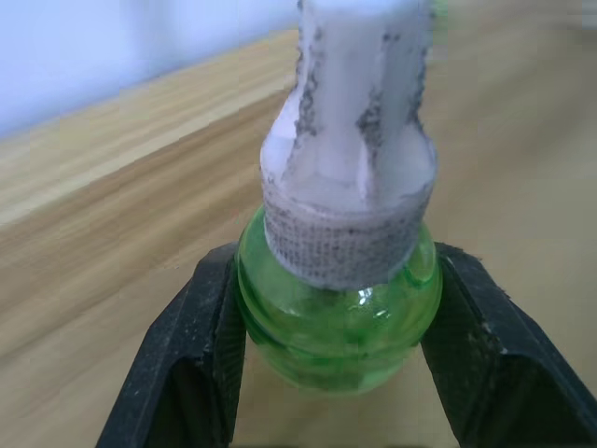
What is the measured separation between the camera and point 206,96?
0.658 feet

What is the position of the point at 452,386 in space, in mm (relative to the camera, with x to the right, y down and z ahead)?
(30, 32, 70)

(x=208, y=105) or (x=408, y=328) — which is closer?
(x=408, y=328)

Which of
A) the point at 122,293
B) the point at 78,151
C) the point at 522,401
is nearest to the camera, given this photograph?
the point at 522,401

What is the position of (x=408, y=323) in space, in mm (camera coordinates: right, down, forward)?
(20, 19, 67)

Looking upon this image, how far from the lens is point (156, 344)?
0.06 m

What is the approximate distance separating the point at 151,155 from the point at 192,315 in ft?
0.41

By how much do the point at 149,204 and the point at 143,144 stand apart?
4.2 centimetres

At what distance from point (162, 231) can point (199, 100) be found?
0.297 feet

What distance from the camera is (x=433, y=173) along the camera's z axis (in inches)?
2.16

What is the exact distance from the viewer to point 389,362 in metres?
0.07

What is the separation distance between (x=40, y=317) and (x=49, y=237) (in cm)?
3.6

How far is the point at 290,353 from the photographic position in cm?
6.8

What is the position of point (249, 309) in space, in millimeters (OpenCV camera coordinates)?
(-9, 17, 70)

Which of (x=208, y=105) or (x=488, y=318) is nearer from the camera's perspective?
(x=488, y=318)

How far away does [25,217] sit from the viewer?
14.3cm

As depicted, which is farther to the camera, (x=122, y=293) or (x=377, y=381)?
(x=122, y=293)

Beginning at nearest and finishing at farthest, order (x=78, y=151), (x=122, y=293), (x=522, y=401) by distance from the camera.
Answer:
(x=522, y=401) < (x=122, y=293) < (x=78, y=151)

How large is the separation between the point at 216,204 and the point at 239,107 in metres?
0.07

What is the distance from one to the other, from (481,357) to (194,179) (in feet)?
0.42

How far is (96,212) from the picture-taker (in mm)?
145

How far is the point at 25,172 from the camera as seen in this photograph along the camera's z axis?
0.16 metres

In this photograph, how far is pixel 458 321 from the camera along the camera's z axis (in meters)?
0.07
